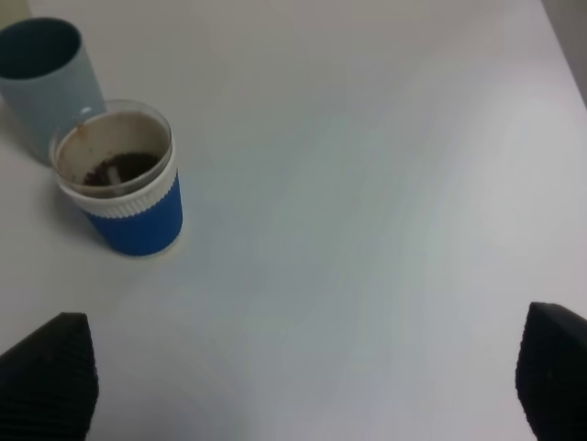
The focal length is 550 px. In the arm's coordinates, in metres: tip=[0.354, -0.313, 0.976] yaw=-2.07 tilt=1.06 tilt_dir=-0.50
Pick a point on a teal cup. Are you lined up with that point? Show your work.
Teal cup: pixel (47, 79)
Going straight down, the gripper lands: below the picture
Offset right in the picture: about -0.171 m
Offset up in the picture: about 0.268 m
Picture right, in the arm's axes = (cos(yaw), sin(yaw)) = (cos(-2.07), sin(-2.07)) = (-0.479, -0.878)
Picture up, in the arm's axes = (-sin(yaw), cos(yaw)) = (0.878, -0.479)
Move = offset right * picture right + offset up * picture up = -0.171 * (-0.479, -0.878) + 0.268 * (0.878, -0.479) = (0.317, 0.022) m
Target = tip + move = (0.354, -0.313) + (0.317, 0.022) = (0.671, -0.291) m
Length of the move = sqrt(0.317^2 + 0.022^2) = 0.318 m
Lined up (within 0.02 m)? 0.318 >= 0.02, so no
